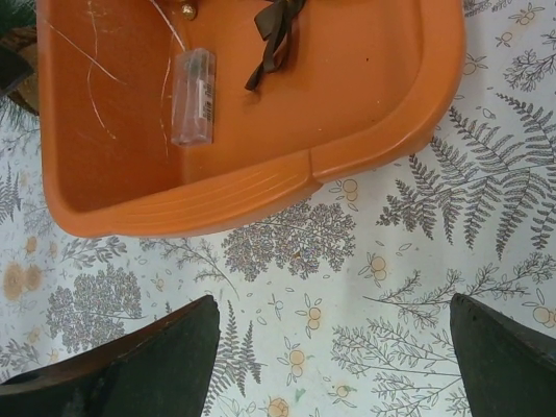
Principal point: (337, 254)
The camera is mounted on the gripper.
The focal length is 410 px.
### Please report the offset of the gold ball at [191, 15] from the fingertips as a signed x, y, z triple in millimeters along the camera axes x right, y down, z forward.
(-127, -230, 206)

